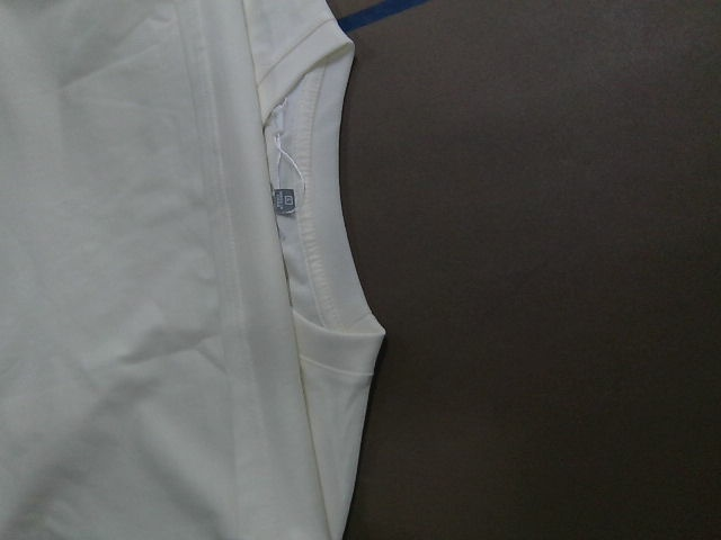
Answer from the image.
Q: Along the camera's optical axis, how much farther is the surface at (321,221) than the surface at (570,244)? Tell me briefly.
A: 0.05m, approximately.
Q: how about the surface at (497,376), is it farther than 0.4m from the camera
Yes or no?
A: no
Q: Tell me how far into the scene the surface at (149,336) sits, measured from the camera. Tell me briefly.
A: Around 0.33m.
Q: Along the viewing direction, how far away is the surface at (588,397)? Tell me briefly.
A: Estimated at 0.24m.
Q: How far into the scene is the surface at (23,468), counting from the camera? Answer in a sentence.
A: It's 0.35m away.
